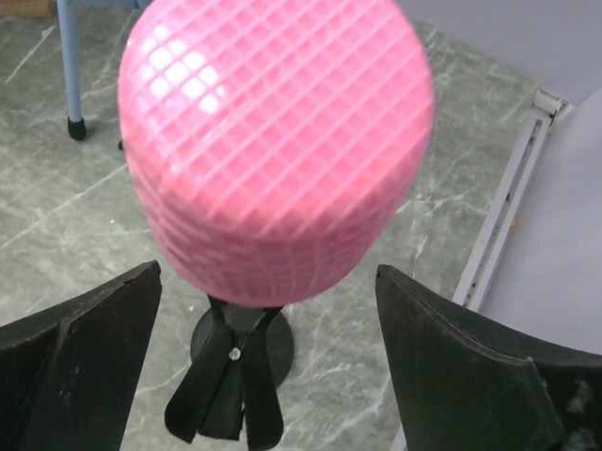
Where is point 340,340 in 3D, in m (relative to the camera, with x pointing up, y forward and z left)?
(-0.128, 0.456, -0.044)

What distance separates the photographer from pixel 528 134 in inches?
22.22

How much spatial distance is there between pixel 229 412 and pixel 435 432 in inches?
2.72

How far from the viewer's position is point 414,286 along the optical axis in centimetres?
12.0

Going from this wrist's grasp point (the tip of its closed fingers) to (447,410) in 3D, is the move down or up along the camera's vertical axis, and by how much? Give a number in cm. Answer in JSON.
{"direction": "down", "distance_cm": 2.1}

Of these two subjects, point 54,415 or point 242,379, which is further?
point 242,379

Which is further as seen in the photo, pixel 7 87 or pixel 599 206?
pixel 7 87

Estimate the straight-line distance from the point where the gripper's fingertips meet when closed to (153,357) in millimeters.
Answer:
333

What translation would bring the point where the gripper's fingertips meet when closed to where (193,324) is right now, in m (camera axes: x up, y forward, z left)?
(-0.090, 0.289, 0.104)

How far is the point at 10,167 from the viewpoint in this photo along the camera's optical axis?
45.3 centimetres

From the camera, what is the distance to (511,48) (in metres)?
0.558

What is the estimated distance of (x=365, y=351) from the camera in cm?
45.7

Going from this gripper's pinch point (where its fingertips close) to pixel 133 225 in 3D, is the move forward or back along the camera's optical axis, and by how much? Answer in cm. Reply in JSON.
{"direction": "forward", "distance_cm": 30.7}

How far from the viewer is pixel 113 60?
503 millimetres

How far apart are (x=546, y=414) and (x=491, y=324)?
37 mm

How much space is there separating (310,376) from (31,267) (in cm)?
32.7

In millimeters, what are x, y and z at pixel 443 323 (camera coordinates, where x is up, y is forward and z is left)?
(-21, 91, -31)

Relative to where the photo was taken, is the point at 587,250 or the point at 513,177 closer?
the point at 587,250

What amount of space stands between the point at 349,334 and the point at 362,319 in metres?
0.023

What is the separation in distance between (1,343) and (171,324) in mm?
380

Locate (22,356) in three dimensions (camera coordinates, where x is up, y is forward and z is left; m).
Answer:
(-0.023, 0.070, 0.050)

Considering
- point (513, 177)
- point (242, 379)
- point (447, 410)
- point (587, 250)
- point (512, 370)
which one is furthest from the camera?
point (513, 177)

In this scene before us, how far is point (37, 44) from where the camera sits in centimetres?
49.6

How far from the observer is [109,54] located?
1.659 ft

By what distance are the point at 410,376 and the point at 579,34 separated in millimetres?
564

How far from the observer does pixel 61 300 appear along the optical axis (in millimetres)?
425

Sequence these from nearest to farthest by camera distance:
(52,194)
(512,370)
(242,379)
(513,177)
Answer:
1. (512,370)
2. (242,379)
3. (52,194)
4. (513,177)
